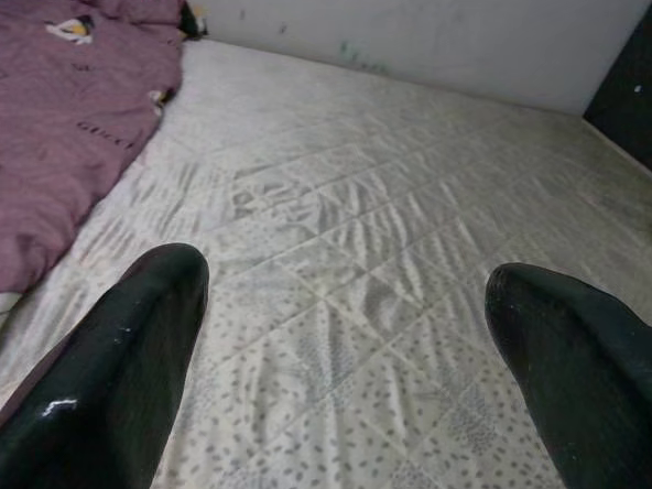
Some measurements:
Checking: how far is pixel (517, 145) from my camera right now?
Close to 45.1in.
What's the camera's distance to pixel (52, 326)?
17.1in.
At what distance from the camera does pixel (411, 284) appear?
Around 24.1in.
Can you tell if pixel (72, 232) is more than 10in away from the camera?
yes
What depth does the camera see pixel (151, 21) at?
That's 42.6in.
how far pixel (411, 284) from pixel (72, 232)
I get 17.1in.
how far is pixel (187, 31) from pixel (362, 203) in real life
About 30.5in.
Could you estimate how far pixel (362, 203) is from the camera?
Pixel (362, 203) sits about 29.5in away.
